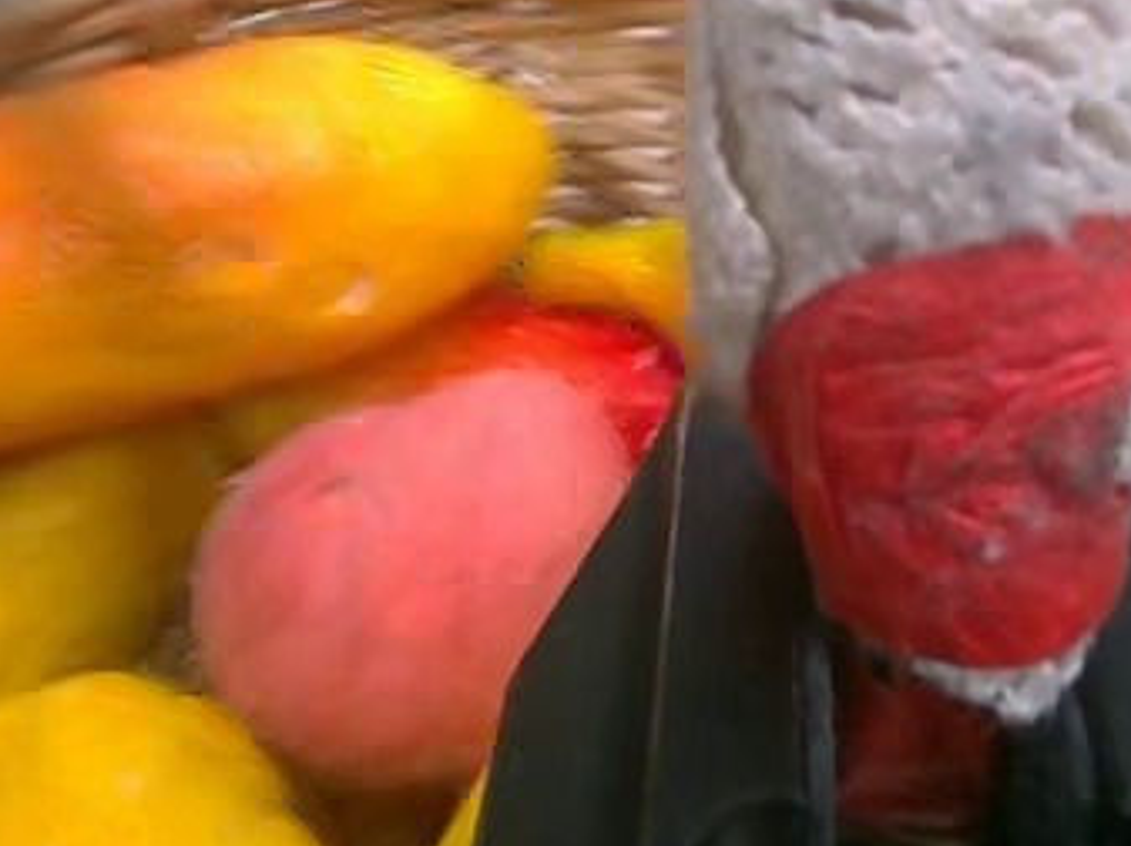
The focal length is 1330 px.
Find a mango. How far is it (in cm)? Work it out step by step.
Position in the image: (139, 243)
Opposite edges: (99, 76), (181, 409)
Size in pixels = √((181 - 99)² + (409 - 76)²) = 343 px
Actual size ≈ 4.7 cm
Depth = focal length × actual size / size in pixels = 1330 × 4.7 / 343 = 18.2 cm
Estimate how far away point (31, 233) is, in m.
0.171
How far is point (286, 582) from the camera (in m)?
0.156
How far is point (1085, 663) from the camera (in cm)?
6.3
